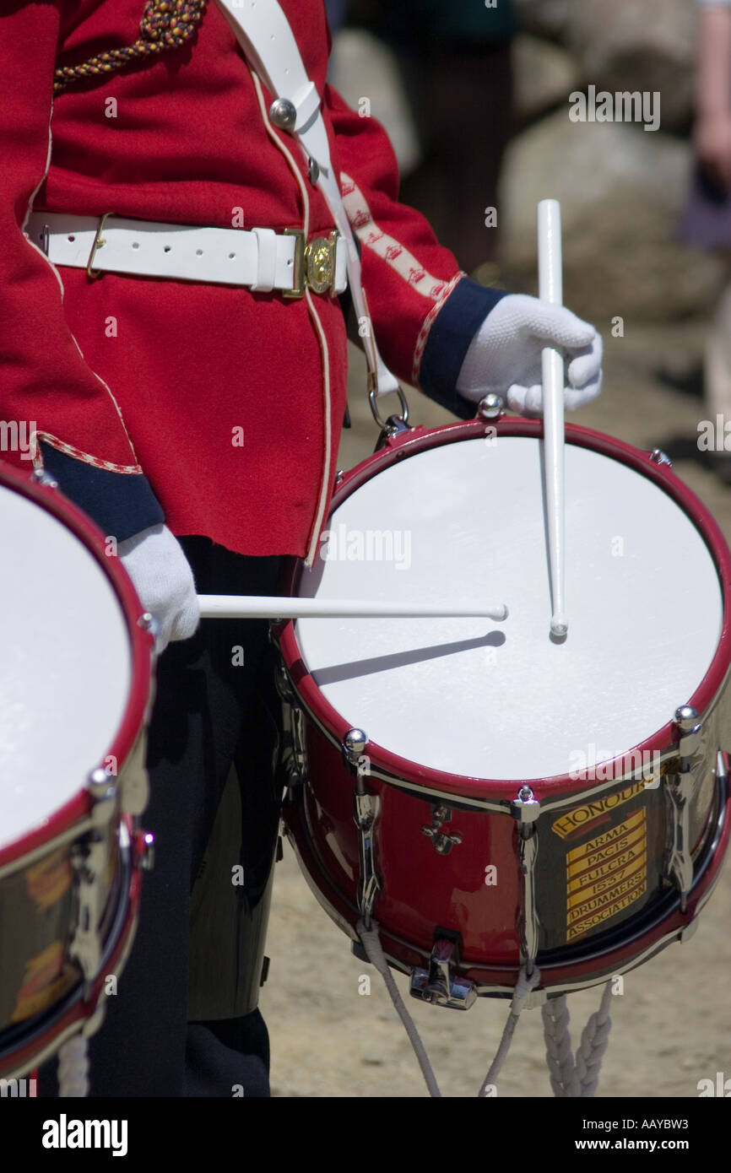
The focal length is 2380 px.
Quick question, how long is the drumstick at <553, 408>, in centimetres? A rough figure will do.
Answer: 38 cm
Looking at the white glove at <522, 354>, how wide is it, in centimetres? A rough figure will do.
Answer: 11 cm
